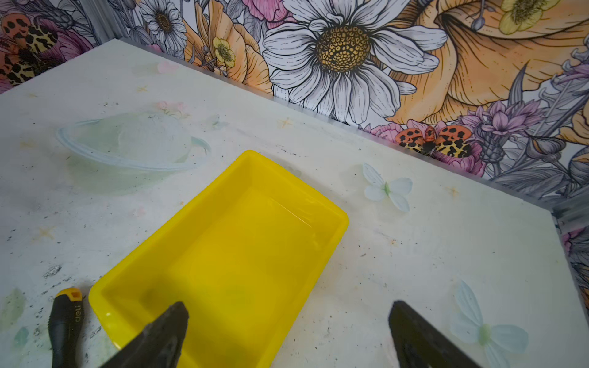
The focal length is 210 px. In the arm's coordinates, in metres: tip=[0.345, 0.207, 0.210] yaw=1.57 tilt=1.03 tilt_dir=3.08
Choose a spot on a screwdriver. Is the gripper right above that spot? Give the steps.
Screwdriver: at (66, 317)
Going straight down, the gripper lands at: (270, 324)
Gap right in the picture ≈ -0.228 m
Gap up in the picture ≈ 0.006 m
Picture right, in the arm's axes = (cos(yaw), sin(yaw)) = (cos(1.57), sin(1.57)) = (0.001, 1.000)
Picture up, in the arm's axes = (-sin(yaw), cos(yaw)) = (-1.000, 0.001)
Move = gap right × picture right + gap up × picture up = -0.228 × (0.001, 1.000) + 0.006 × (-1.000, 0.001) = (-0.006, -0.228) m
Target = tip + move = (0.345, 0.207) + (-0.006, -0.228) = (0.339, -0.021) m
Distance to move = √((-0.006)² + (-0.228)²) = 0.228 m
Lined up (within 0.02 m)? 0.228 ≥ 0.02, so no
